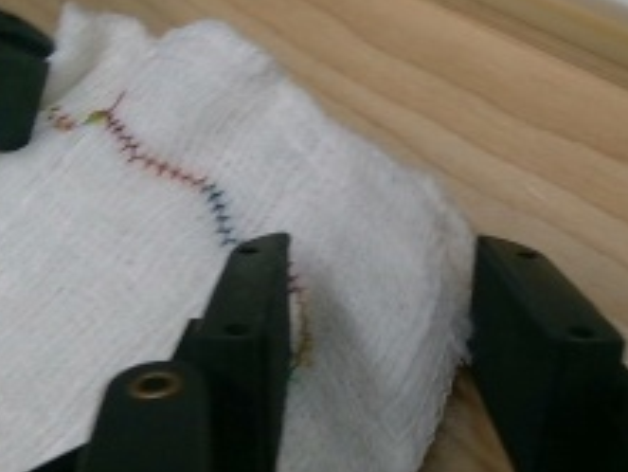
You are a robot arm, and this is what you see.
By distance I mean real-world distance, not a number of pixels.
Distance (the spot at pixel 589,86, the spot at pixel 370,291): 0.079 metres.
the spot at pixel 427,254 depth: 0.097 metres.
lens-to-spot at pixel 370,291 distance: 0.094 metres.
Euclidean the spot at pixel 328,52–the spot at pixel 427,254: 0.076 metres.
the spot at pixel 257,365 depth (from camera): 0.069 metres.
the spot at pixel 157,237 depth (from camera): 0.107 metres.
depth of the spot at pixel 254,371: 0.069 metres.
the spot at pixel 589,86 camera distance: 0.136 metres.
